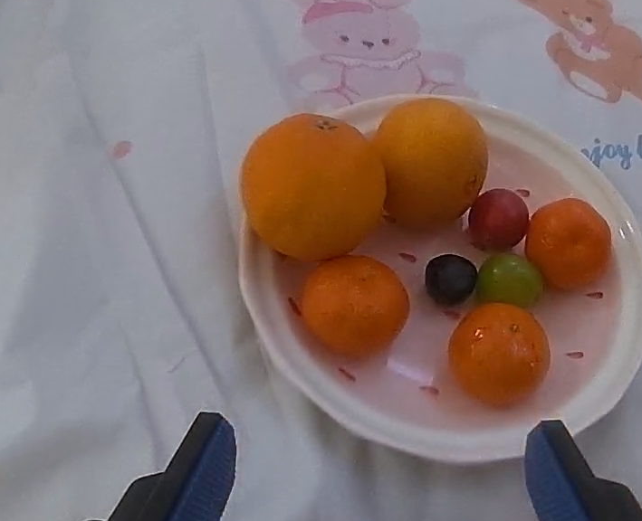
What depth does the camera see the white plate seen at (625, 339) at? Roughly is fine. 23 cm
I'd like the distance from the camera to the sheet seen at (104, 68). Roughly is fine. 30 cm
Quick one: depth of the spot at pixel (86, 477)? Roughly is fine. 19 cm
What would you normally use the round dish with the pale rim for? serving food
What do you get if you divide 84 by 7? 12
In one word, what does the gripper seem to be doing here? grasping
I'm wondering how far the white plate seen at (625, 339) is from the sheet seen at (104, 68). Roughly is fine. 32 cm
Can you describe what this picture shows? A plate of oranges, smaller orange citrus fruits and three grape-like fruits sits on a white cloth printed with cartoon animals, with two gripper fingers at the bottom edge.
